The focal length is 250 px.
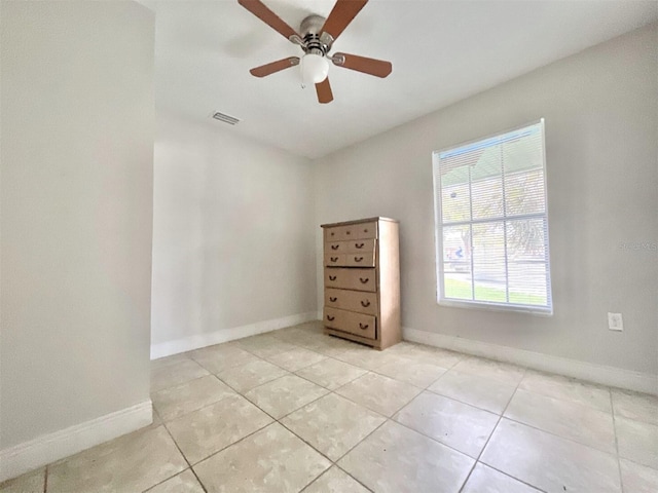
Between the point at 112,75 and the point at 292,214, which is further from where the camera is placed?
the point at 292,214

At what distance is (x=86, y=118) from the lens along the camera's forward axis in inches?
51.5

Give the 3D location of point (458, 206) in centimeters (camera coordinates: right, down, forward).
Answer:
(132, -41, 256)

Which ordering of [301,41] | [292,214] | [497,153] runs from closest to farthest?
[301,41], [497,153], [292,214]

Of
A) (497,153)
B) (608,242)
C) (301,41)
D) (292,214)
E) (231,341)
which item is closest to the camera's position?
(301,41)

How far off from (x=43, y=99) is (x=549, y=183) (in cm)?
327

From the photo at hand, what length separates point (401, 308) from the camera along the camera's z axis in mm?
2887

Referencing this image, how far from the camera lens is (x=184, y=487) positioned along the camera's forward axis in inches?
39.3

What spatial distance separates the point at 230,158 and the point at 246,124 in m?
0.45

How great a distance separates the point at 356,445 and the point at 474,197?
7.56ft

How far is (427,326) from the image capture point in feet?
8.83

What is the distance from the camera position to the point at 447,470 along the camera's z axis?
1069mm

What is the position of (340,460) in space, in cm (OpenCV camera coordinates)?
(5, 96, 112)

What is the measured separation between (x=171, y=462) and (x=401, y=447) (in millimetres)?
1065

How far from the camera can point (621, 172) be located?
1760 millimetres

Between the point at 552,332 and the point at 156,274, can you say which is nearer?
the point at 552,332

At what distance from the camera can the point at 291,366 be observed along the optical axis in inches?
85.4

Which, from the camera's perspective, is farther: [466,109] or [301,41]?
[466,109]

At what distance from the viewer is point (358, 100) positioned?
8.16ft

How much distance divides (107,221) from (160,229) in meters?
1.30

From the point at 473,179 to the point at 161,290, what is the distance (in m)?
3.31

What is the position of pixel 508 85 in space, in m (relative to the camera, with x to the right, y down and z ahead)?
(1.61, -1.45, 2.25)

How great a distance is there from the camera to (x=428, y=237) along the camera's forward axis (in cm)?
272
